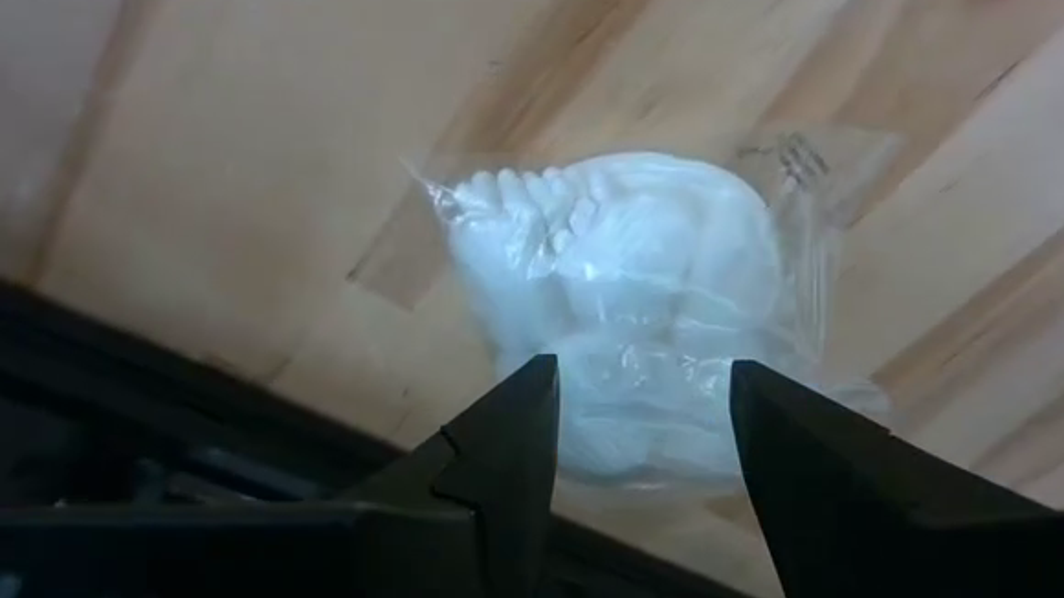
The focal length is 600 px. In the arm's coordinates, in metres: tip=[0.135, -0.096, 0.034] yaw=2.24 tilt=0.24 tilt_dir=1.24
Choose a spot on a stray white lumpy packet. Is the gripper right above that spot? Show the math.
Stray white lumpy packet: pixel (626, 272)
Where the gripper would land: (628, 320)
Offset right in the picture ≈ -0.001 m
Offset up in the picture ≈ 0.011 m
Picture right, in the arm's axes = (cos(yaw), sin(yaw)) = (cos(2.24), sin(2.24)) = (-0.620, 0.784)
Picture up, in the arm's axes = (-sin(yaw), cos(yaw)) = (-0.784, -0.620)
Move = offset right × picture right + offset up × picture up = -0.001 × (-0.620, 0.784) + 0.011 × (-0.784, -0.620) = (-0.008, -0.008) m
Target = tip + move = (0.135, -0.096) + (-0.008, -0.008) = (0.127, -0.104) m
Distance to move = √((-0.008)² + (-0.008)²) = 0.011 m
Lined up (within 0.02 m)? 0.011 < 0.02, so yes
